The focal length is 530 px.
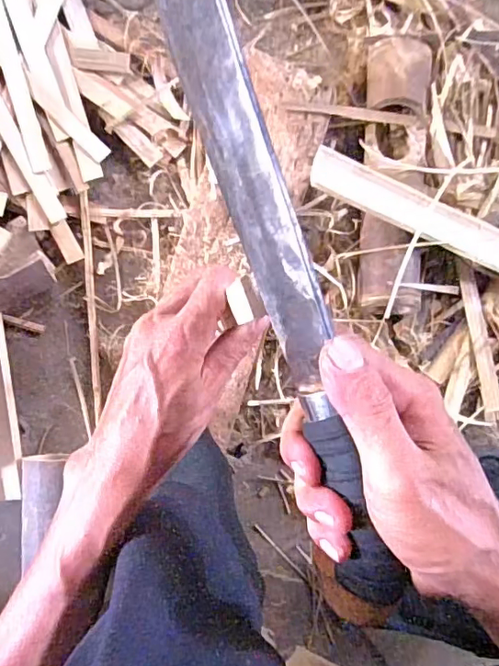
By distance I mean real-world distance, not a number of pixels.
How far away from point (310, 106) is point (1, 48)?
0.35 metres

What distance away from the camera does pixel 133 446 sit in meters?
0.28

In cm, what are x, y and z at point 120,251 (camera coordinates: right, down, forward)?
(-15.2, -9.4, 62.6)

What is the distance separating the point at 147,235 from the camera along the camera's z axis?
629 millimetres

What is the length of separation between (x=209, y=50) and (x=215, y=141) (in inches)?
1.33

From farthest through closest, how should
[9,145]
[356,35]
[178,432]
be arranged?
[356,35], [9,145], [178,432]

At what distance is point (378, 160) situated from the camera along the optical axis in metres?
0.60

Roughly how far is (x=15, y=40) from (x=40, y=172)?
15.2 centimetres

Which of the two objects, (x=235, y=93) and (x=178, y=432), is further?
(x=178, y=432)

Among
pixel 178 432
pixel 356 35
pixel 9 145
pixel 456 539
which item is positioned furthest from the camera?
pixel 356 35

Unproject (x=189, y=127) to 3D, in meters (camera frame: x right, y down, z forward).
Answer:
(-0.070, -0.238, 0.632)

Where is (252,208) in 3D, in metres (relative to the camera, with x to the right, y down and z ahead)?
(0.001, -0.052, 0.230)

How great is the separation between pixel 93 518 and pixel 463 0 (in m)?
0.73

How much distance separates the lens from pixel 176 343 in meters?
0.28

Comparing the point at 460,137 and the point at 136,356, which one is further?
the point at 460,137

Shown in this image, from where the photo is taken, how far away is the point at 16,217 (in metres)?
0.58

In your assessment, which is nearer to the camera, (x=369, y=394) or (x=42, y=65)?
(x=369, y=394)

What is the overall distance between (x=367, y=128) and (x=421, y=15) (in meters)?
0.15

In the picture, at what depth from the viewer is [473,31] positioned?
0.66 m

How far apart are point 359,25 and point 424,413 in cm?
59.8

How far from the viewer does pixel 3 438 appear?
59.7 centimetres

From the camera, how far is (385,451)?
20.4 centimetres

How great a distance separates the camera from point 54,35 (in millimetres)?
627
